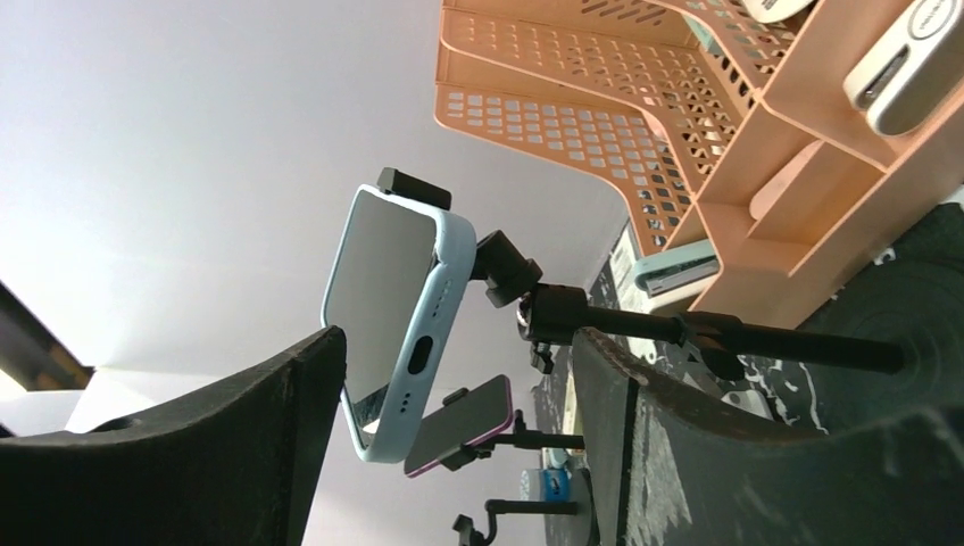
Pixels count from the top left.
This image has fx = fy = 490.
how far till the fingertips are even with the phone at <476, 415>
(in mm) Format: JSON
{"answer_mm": 143}
